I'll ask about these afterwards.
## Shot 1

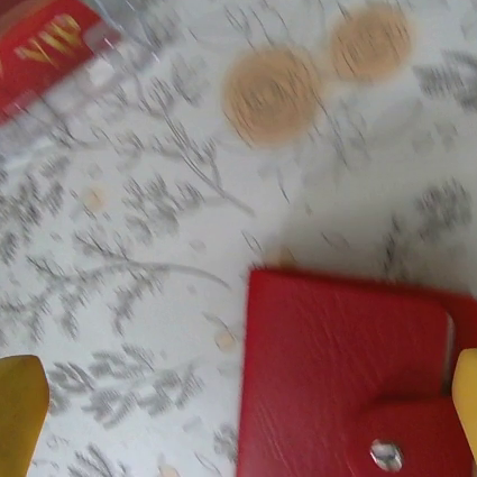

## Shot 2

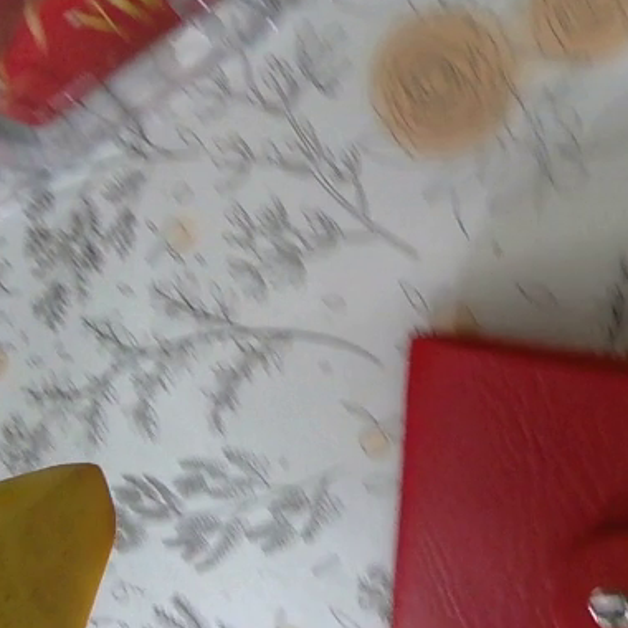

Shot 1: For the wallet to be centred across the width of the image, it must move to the left.
